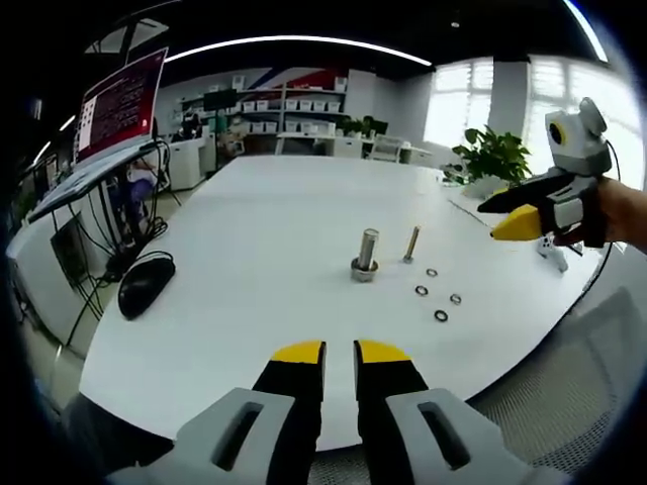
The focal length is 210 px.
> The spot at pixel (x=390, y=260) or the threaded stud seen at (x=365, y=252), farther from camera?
spot at pixel (x=390, y=260)
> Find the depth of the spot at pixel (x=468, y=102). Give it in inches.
91.2
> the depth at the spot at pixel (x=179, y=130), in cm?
305.1
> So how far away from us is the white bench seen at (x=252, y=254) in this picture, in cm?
30.8
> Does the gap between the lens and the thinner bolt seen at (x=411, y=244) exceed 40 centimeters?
nope
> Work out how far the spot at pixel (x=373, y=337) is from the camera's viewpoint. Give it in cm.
20.6
